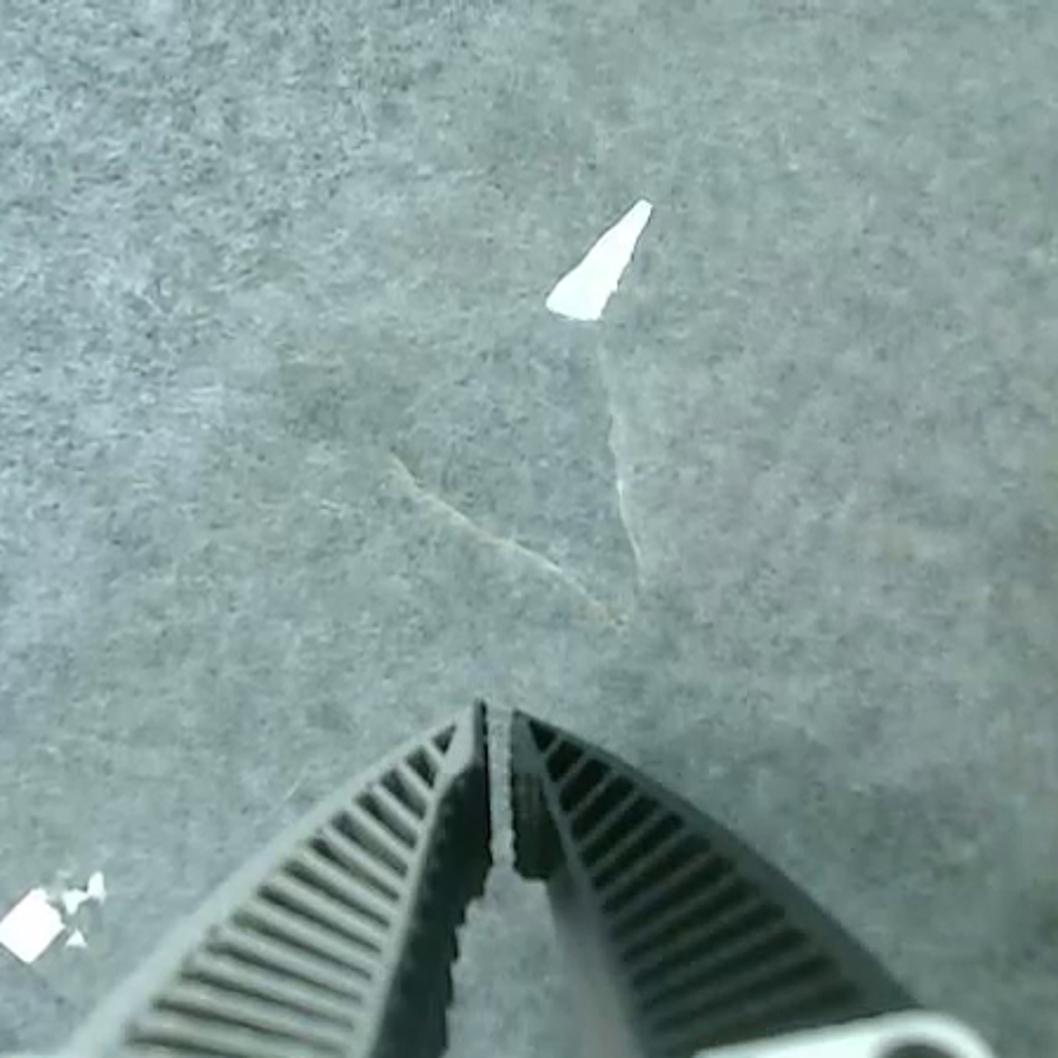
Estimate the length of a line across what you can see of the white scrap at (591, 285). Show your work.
Real span ≈ 2.1 cm
Edges: (563, 317), (644, 229)
Apparent span = sqrt((644 - 563)^2 + (317 - 229)^2) = 120 px
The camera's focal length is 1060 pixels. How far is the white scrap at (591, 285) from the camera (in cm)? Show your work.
Distance from the camera = focal length * real span / apparent span = 1060 * 2.1 / 120 = 18.6 cm
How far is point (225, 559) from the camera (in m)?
0.165
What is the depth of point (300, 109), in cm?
18.9
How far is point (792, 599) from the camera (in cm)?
16.1
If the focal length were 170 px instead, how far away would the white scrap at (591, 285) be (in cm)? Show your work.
Distance from the camera = focal length * real span / apparent span = 170 * 2.1 / 120 = 3.0 cm
